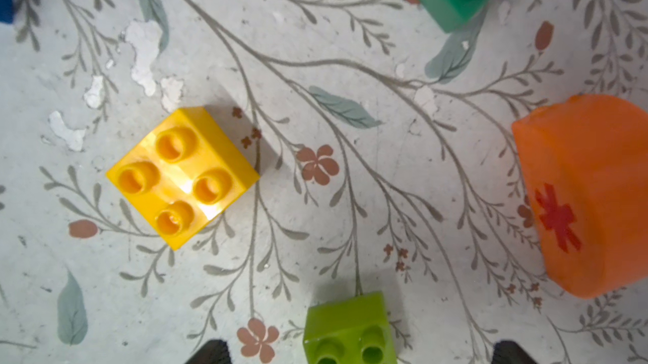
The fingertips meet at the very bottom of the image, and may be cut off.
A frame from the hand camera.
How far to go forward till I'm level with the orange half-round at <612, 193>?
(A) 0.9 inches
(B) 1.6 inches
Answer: (A) 0.9 inches
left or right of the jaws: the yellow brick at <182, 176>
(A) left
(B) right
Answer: (A) left
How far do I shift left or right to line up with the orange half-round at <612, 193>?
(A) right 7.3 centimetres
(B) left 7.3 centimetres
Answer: (A) right 7.3 centimetres
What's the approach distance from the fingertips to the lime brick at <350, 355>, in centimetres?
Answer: 1.9 centimetres
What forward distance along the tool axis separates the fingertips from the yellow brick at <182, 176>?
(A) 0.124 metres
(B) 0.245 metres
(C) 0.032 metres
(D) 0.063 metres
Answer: (C) 0.032 metres
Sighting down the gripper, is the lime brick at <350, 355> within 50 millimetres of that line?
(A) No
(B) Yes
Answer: (B) Yes
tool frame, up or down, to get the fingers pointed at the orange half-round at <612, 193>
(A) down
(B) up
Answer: (B) up
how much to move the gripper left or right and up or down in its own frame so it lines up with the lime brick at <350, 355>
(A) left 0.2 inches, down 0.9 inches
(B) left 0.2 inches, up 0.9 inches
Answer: (A) left 0.2 inches, down 0.9 inches
